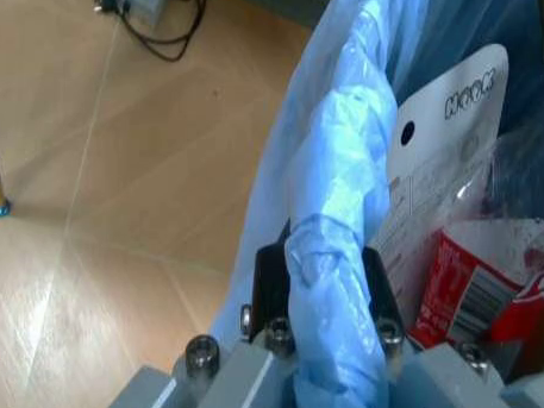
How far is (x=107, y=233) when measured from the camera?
34.11 inches

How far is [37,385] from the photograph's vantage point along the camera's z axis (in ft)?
2.461

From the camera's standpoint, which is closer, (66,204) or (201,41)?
(66,204)

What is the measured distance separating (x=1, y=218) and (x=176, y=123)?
40.6cm

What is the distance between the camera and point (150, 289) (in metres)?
0.859

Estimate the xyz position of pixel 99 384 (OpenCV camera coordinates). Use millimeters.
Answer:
(-349, 276, 779)

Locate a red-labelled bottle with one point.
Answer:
(482,283)

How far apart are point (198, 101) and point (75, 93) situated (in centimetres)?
28.5

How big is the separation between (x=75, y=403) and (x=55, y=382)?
0.167ft

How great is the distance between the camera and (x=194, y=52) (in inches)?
41.65

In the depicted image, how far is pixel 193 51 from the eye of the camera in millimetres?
1057

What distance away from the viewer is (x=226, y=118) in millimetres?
1032

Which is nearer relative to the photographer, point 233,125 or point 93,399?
point 93,399

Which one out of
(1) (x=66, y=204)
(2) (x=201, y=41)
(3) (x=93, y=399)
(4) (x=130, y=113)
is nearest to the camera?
(3) (x=93, y=399)

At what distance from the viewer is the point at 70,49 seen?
962mm

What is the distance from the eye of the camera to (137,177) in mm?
921

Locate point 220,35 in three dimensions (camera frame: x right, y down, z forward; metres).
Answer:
(-0.138, -0.347, 1.097)

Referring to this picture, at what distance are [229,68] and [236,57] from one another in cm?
3.5
